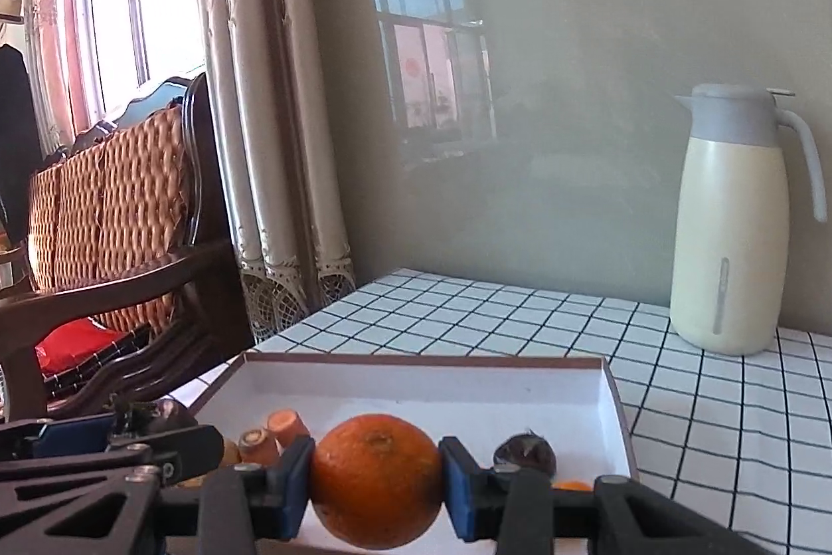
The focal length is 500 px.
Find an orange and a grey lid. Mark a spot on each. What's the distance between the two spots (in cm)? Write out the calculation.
Orange: pixel (378, 482), depth ≈ 11.3 cm
Grey lid: pixel (732, 113), depth ≈ 34.3 cm
Gap in the image plane ≈ 40.6 cm
Depth gap = 34.3 - 11.3 = 23.0 cm
Straight-line distance = √(gap in the image plane² + depth gap²) = √(40.6² + 23.0²) = 46.7 cm
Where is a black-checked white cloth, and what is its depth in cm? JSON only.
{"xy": [753, 410], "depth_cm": 34.0}
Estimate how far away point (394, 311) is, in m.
0.640
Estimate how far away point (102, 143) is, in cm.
115.8
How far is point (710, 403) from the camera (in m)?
0.365
